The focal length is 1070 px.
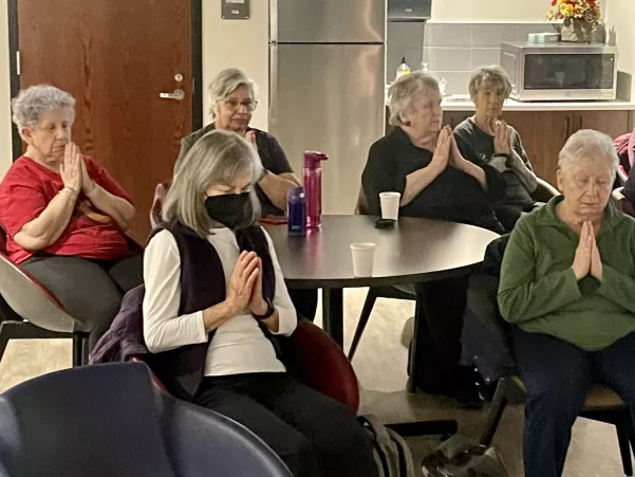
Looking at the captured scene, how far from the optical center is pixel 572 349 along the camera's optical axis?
2815mm

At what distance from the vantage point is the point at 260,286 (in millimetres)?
2564

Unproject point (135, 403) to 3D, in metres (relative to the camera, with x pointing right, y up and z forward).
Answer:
(-0.31, -0.28, 1.83)

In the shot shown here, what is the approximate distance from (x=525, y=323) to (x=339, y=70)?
309 centimetres

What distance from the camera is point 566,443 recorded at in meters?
2.75

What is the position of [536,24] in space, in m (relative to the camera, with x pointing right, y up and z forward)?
(1.37, 1.34, 6.65)

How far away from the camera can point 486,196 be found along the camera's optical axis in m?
3.87

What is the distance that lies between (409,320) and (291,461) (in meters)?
2.63

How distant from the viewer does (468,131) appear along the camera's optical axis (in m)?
4.17

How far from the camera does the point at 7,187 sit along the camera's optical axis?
350cm

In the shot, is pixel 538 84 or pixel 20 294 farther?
pixel 538 84

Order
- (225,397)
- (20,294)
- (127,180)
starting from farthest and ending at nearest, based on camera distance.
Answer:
(127,180)
(20,294)
(225,397)

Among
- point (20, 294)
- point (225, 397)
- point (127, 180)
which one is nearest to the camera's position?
point (225, 397)

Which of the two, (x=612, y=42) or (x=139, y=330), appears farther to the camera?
(x=612, y=42)

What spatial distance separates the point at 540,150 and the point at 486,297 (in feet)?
11.2

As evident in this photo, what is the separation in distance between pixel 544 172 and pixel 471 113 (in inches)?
22.6

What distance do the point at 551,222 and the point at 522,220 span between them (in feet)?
0.26

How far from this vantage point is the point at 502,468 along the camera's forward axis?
2.71 meters

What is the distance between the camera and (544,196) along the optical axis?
4326 millimetres

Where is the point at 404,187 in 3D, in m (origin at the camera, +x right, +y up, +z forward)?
(0.30, 0.18, 3.73)

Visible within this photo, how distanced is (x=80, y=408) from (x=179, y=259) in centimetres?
82

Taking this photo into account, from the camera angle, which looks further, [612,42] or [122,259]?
[612,42]

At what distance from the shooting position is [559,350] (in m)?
2.81
